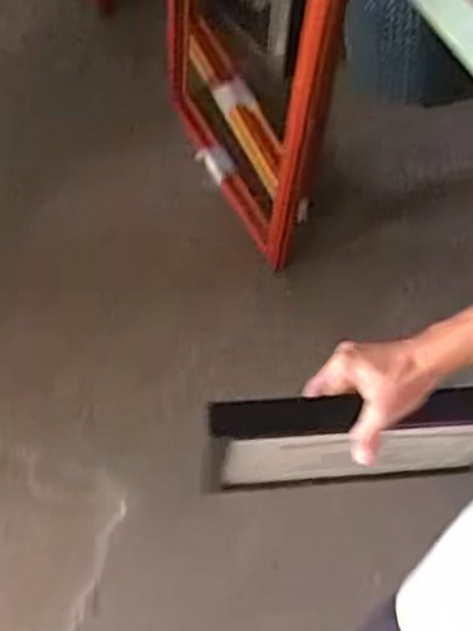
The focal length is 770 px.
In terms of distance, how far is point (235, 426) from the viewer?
621 mm

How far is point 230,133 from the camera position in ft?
5.691

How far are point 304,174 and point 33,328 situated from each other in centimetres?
68.3

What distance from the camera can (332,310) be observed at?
184.9 cm

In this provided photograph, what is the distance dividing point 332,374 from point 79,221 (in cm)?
197.7

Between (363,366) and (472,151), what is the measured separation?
1.313 meters

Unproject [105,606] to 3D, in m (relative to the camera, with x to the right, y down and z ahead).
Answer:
(-0.237, 0.531, 1.443)

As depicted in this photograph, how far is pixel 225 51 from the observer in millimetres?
2083

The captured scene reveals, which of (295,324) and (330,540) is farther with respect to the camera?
(295,324)

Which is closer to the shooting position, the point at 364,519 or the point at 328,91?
the point at 364,519

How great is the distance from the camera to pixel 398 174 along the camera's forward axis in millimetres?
1783

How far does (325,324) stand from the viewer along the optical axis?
72.73 inches

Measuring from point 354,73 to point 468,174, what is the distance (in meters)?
0.411

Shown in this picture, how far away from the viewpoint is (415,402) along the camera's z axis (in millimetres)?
617

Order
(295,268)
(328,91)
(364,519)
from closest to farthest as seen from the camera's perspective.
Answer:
(364,519), (328,91), (295,268)

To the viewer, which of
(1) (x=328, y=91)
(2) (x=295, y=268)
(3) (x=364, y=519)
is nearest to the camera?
(3) (x=364, y=519)

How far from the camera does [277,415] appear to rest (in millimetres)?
625

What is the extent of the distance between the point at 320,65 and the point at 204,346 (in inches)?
26.84

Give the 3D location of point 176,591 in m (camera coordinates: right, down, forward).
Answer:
(-0.109, 0.504, 1.439)

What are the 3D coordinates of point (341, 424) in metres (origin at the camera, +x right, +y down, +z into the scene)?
(0.086, 0.090, 0.630)

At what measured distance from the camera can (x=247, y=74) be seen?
215.6 centimetres

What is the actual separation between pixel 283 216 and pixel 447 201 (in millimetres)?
429
